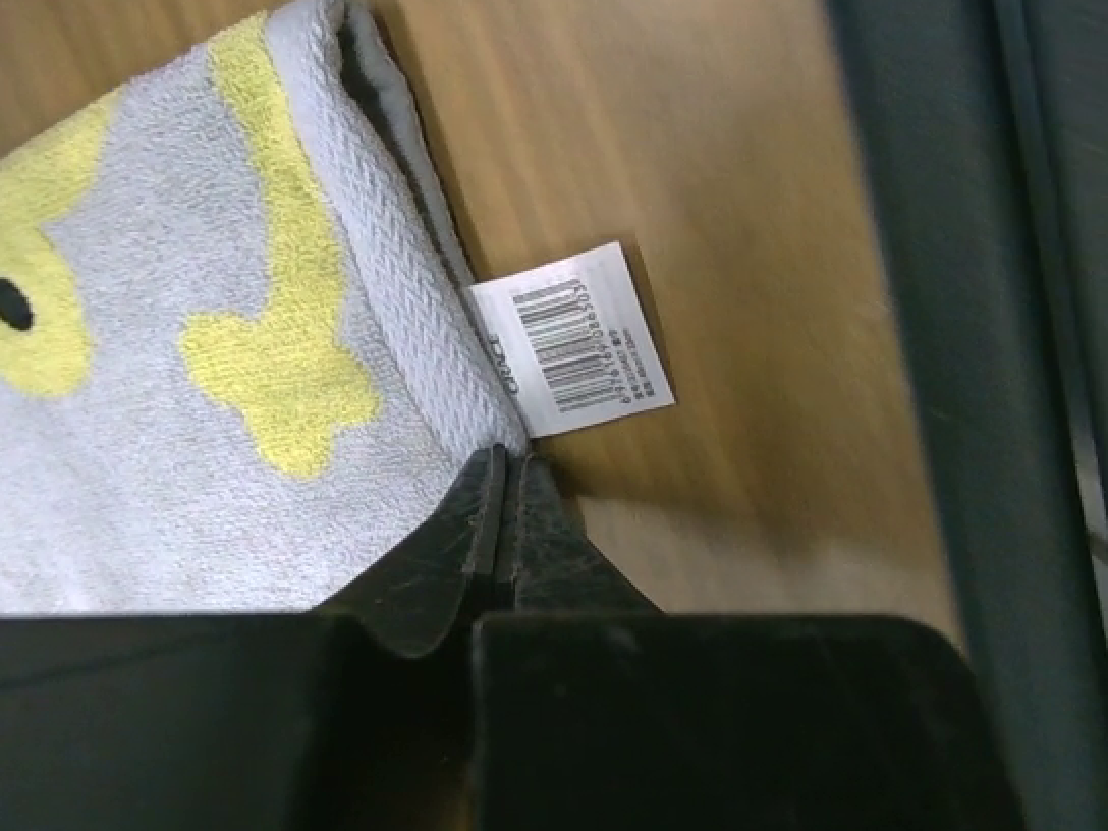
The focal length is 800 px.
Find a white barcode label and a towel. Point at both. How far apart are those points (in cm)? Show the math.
White barcode label: pixel (563, 326), depth ≈ 14.1 cm
Towel: pixel (192, 373), depth ≈ 17.1 cm
Offset in the image plane ≈ 7.9 cm
Depth offset = 17.1 - 14.1 = 3.0 cm
Total distance = sqrt(offset in the image plane^2 + depth offset^2) = sqrt(7.9^2 + 3.0^2) = 8.5 cm
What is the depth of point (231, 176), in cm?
14.8
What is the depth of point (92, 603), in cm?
21.7
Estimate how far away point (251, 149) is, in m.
0.144
